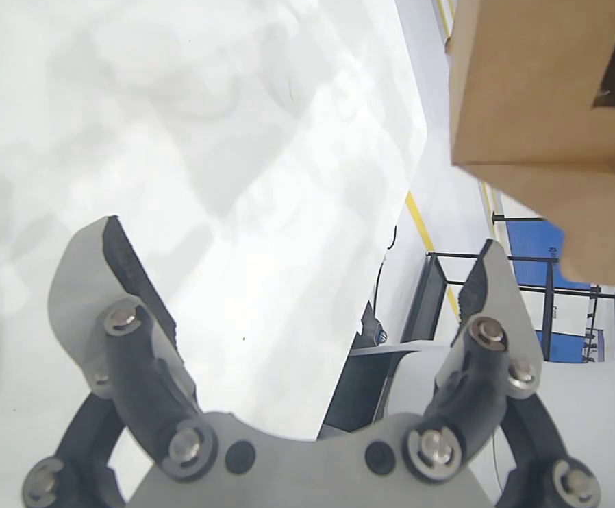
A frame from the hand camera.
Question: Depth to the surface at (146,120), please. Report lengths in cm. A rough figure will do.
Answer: 21 cm

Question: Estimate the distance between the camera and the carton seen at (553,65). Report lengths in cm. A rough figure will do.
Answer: 8 cm

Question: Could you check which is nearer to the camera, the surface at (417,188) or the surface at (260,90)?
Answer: The surface at (260,90)

